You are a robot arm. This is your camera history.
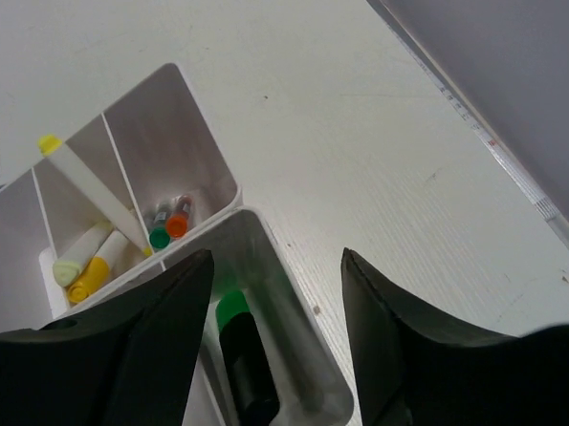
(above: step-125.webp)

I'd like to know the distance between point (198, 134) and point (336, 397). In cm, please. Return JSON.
{"result_cm": 14.4}
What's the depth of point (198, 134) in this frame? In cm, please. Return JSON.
{"result_cm": 20.1}
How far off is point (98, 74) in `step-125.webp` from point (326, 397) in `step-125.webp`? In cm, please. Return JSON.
{"result_cm": 36.6}
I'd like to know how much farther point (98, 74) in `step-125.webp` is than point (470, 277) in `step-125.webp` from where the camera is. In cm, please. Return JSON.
{"result_cm": 7.5}
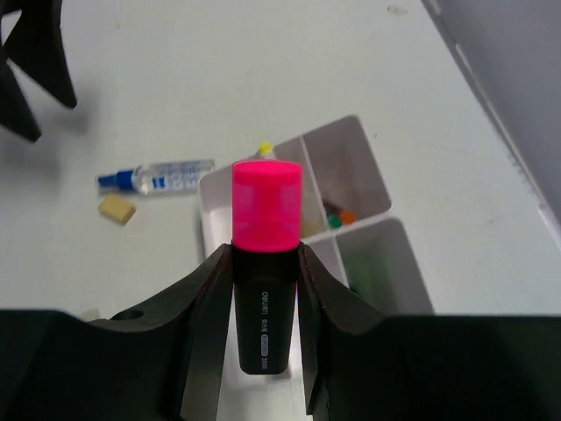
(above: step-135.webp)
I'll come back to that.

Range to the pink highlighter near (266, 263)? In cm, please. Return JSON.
{"result_cm": 13.5}
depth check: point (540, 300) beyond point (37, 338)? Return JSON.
{"result": true}
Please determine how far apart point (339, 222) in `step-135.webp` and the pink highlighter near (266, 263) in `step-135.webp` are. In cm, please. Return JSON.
{"result_cm": 13.9}
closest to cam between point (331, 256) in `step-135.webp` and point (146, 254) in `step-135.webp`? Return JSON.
{"result": "point (331, 256) in `step-135.webp`"}
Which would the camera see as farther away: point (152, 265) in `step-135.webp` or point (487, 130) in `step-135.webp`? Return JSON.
{"result": "point (487, 130) in `step-135.webp`"}
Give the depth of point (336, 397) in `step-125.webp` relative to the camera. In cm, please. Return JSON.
{"result_cm": 14.2}
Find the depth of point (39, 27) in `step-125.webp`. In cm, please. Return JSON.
{"result_cm": 39.6}
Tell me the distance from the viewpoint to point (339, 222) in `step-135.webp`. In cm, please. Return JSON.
{"result_cm": 26.4}
